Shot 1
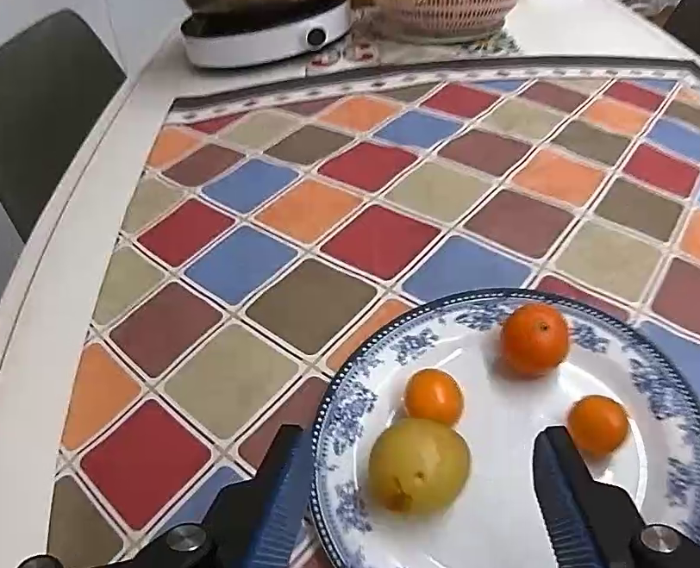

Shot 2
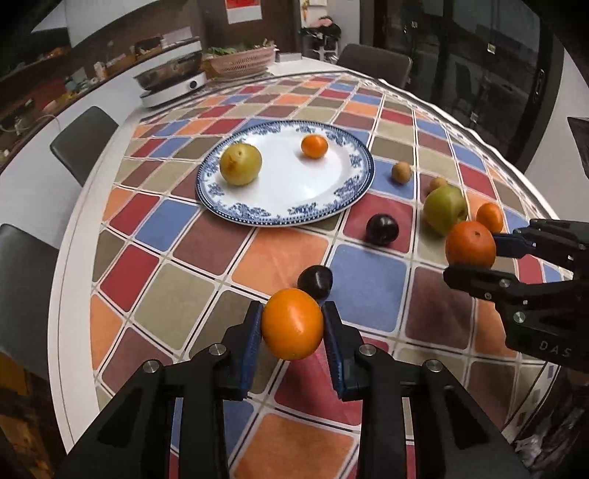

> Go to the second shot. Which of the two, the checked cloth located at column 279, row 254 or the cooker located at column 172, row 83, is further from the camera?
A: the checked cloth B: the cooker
B
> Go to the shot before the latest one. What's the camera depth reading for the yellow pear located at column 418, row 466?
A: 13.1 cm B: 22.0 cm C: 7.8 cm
B
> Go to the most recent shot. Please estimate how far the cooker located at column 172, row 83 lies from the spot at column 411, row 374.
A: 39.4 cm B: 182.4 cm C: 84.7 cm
C
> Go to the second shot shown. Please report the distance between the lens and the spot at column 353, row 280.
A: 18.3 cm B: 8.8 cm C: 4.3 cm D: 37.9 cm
A
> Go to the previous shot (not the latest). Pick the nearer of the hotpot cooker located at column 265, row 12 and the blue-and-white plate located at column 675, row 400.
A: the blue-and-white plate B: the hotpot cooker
A
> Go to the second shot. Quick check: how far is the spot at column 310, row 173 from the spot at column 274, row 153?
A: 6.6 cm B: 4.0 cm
A
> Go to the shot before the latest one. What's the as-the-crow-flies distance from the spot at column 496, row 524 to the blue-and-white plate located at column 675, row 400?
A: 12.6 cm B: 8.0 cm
A
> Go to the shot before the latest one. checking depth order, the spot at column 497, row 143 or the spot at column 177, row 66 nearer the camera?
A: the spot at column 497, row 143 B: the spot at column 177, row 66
A
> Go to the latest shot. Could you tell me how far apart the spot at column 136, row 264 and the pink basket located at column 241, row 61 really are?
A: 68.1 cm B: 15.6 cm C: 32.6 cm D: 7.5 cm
A
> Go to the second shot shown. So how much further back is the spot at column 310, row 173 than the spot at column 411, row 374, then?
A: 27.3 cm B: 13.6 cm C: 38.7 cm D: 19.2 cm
D
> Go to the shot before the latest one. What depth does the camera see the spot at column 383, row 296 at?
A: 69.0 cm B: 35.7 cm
B
